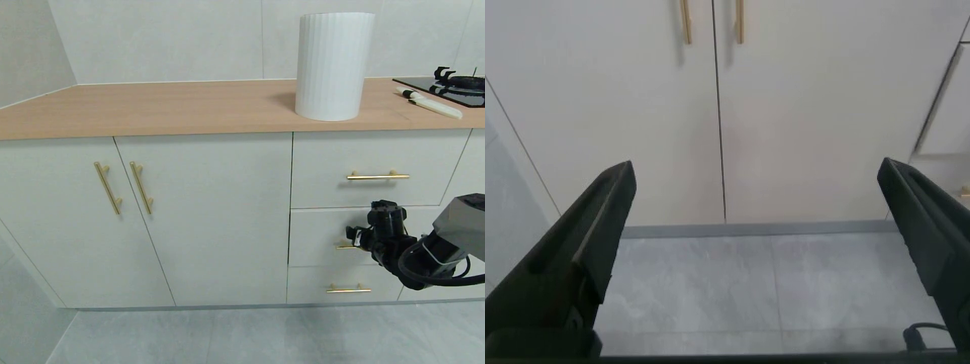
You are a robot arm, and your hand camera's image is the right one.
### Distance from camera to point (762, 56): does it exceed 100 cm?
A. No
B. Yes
A. No

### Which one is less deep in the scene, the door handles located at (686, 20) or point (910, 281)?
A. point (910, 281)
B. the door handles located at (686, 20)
B. the door handles located at (686, 20)

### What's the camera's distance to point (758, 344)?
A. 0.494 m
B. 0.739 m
B. 0.739 m

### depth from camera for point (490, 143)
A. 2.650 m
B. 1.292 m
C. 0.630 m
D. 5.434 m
C. 0.630 m

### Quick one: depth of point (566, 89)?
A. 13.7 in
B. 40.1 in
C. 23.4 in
C. 23.4 in

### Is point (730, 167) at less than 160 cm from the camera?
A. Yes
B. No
A. Yes

